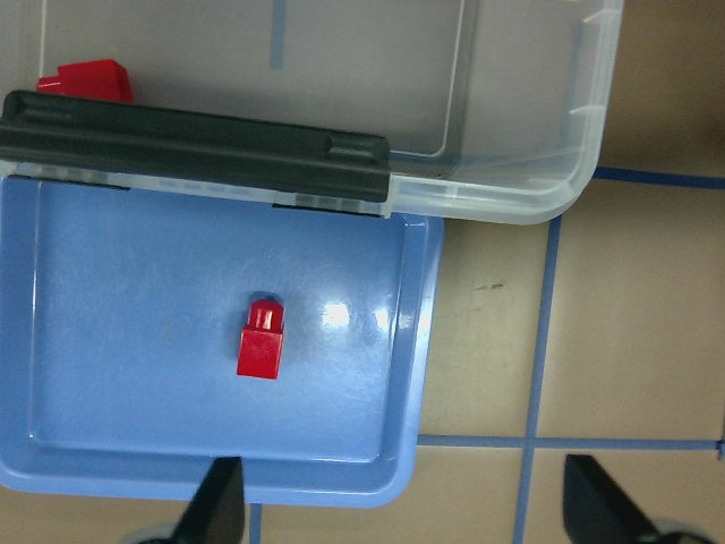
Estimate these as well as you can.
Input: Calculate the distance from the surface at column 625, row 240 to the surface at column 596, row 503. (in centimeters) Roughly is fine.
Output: 37 centimetres
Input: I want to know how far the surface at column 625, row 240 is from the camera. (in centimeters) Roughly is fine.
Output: 45 centimetres
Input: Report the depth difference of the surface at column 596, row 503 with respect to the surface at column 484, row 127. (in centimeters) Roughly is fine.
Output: -29 centimetres
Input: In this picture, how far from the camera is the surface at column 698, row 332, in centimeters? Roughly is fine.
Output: 47 centimetres
